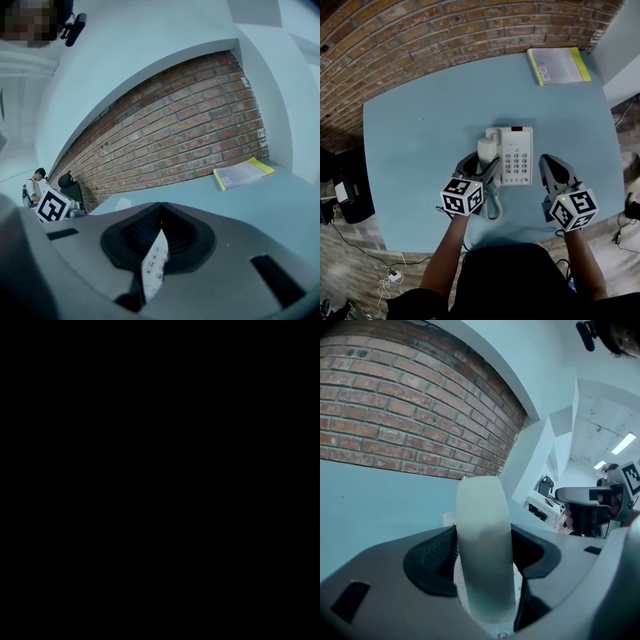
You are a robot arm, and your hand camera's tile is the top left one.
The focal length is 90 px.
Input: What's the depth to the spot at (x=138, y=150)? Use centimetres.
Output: 62.8 centimetres from the camera.
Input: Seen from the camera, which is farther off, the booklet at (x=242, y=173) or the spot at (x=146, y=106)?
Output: The spot at (x=146, y=106), I'd say.
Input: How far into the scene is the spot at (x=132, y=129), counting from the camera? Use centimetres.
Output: I'd say 60.4 centimetres.
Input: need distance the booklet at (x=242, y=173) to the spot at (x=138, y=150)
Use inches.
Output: Roughly 24.0 inches.
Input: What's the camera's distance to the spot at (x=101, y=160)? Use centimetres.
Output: It's about 78.5 centimetres away.
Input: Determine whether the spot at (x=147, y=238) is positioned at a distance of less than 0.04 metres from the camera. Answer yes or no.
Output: no
